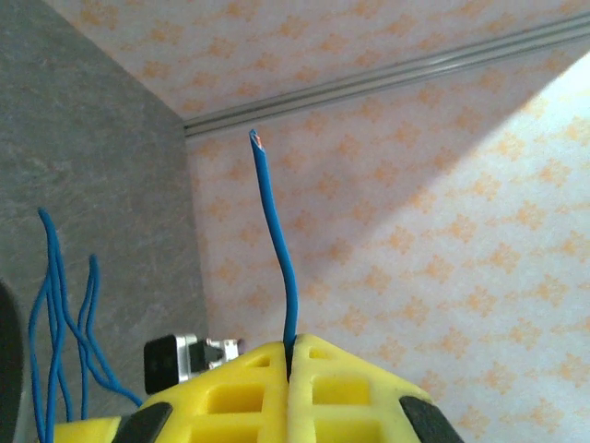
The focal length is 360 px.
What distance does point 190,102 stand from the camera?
762mm

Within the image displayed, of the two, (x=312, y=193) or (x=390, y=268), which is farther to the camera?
(x=312, y=193)

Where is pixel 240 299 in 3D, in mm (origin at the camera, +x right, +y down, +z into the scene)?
(-109, 167, 787)

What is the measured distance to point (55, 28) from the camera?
1.509 ft

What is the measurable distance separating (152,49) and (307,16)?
0.835 ft

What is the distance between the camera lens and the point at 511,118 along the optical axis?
2.367 feet

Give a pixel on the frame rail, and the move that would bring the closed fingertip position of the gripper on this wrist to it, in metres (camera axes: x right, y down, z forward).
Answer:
(387, 77), offset (0.202, -0.337, 0.662)

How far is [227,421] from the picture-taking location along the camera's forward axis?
0.059 meters

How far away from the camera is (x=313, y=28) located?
0.603m

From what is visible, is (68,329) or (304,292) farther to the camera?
(304,292)

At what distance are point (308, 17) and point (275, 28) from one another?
0.056 meters

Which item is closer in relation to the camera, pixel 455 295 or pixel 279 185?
pixel 455 295

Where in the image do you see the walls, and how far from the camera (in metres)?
(415, 232), 0.735 metres

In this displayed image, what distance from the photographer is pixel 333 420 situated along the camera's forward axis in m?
0.058

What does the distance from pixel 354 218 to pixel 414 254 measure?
140 mm

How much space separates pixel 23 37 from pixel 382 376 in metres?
0.522

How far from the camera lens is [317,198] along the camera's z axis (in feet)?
2.565

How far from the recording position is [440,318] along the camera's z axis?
70.8cm

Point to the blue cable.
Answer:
[274,226]

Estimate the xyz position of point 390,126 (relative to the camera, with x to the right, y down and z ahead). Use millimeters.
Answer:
(212, -202, 767)
